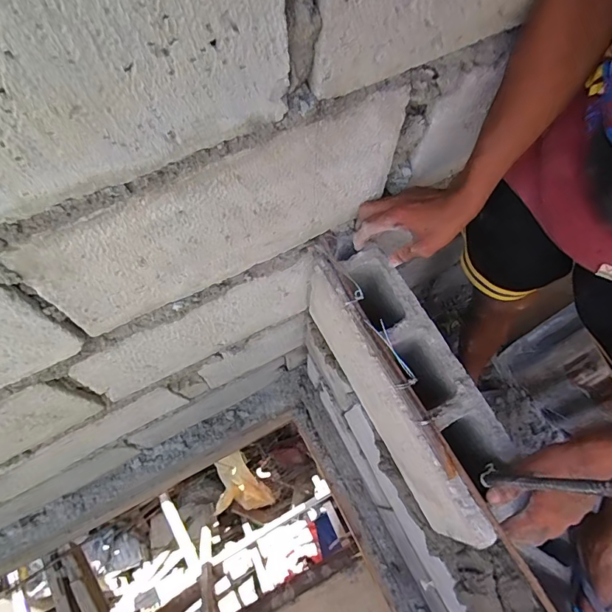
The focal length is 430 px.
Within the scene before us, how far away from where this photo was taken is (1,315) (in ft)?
1.289

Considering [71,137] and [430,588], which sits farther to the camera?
[430,588]

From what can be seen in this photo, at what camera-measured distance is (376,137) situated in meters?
0.449

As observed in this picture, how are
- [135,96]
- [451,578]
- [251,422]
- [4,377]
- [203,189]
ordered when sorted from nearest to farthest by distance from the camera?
[135,96] < [203,189] < [4,377] < [451,578] < [251,422]

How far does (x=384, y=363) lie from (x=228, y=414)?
2.344 feet

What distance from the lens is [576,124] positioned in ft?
1.417

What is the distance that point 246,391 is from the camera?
3.656 feet

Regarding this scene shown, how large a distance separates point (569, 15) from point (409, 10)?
0.141 m

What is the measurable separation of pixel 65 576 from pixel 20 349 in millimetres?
1322

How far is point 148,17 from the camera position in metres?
0.243

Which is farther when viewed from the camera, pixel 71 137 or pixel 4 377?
pixel 4 377

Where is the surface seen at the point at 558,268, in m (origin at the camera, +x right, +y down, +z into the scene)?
(0.383, -0.056, 0.654)

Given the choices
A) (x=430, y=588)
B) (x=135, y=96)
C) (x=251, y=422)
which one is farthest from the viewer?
(x=251, y=422)

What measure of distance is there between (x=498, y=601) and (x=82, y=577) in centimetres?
134.0

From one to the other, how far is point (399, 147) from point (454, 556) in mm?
585

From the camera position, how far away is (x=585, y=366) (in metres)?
1.010

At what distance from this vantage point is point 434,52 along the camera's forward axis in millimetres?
387

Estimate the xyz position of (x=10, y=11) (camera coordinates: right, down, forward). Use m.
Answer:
(-0.144, -0.143, 0.210)

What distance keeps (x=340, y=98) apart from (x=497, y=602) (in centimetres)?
68.2

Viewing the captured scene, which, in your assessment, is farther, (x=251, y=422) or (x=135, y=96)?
(x=251, y=422)

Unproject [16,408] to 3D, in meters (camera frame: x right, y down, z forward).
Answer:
(-0.373, 0.132, 0.556)

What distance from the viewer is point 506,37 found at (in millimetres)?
427

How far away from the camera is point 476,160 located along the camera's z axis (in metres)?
0.461
